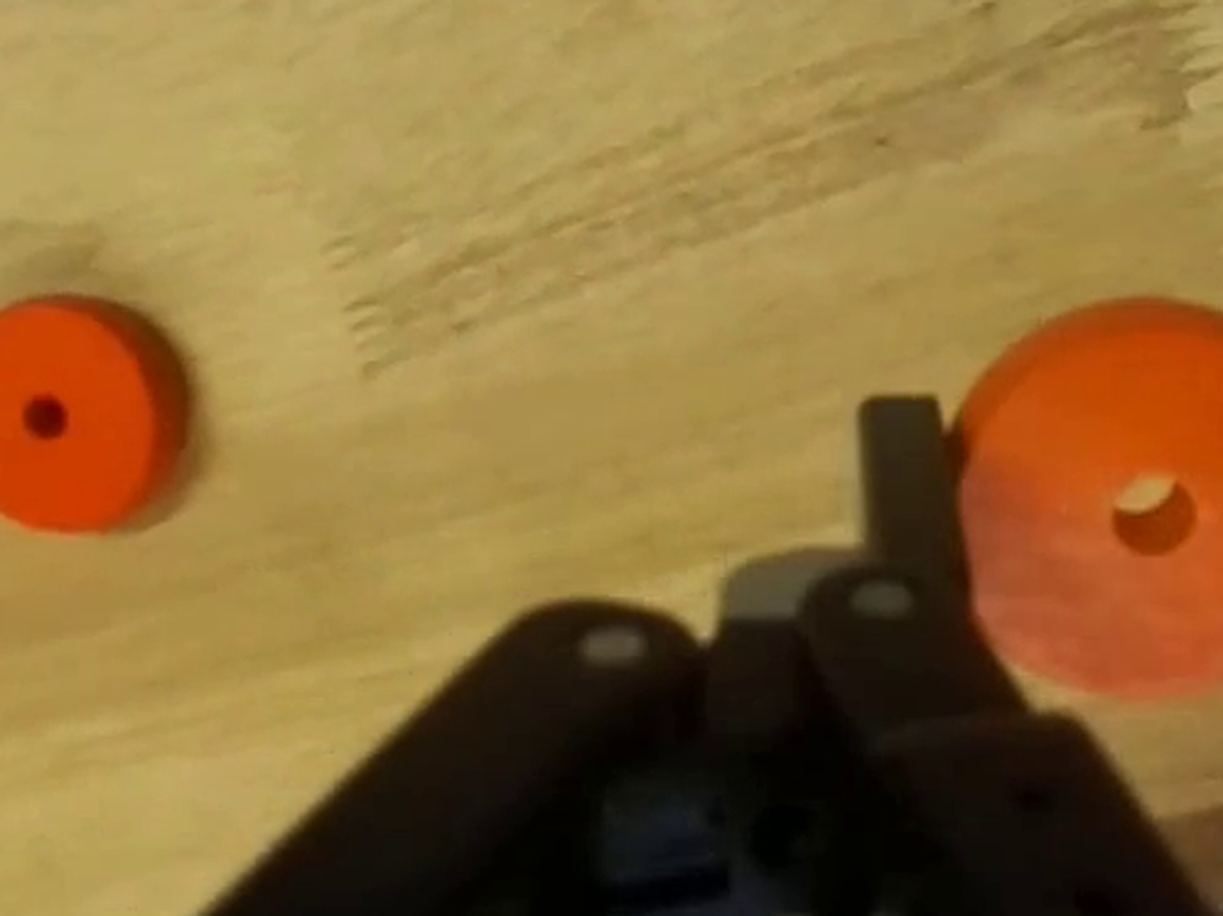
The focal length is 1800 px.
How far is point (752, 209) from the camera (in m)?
0.264
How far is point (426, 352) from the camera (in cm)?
27.5
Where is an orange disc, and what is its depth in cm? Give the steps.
Position in the image: (1150, 440)
Edges: (1127, 300), (1179, 692)
Span in the image = sqrt((1179 - 1127)^2 + (692 - 300)^2) = 395 px
Real span ≈ 3.6 cm
Depth = focal length * real span / span in the image = 1800 * 3.6 / 395 = 16.4 cm
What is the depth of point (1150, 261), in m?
0.256
